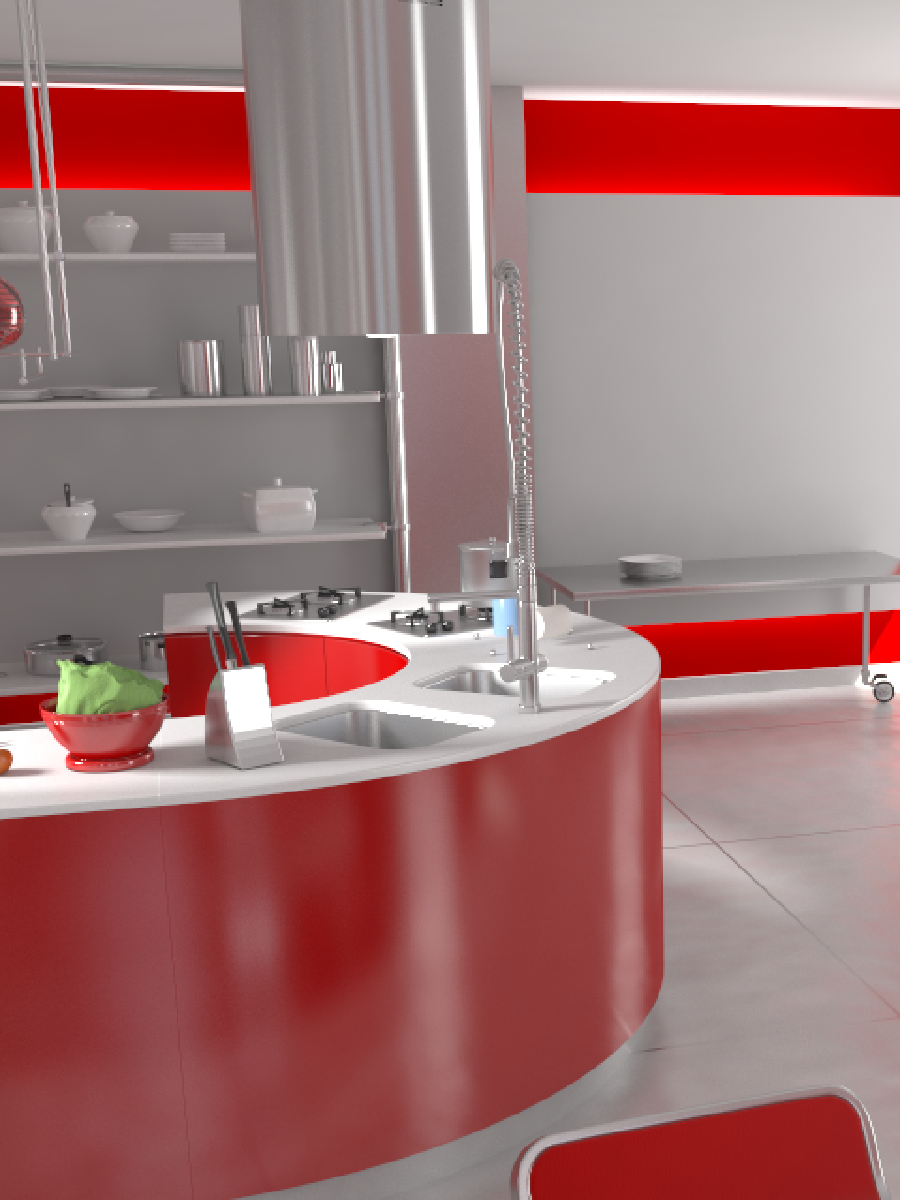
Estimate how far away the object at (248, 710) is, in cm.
309.8
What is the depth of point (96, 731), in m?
3.044
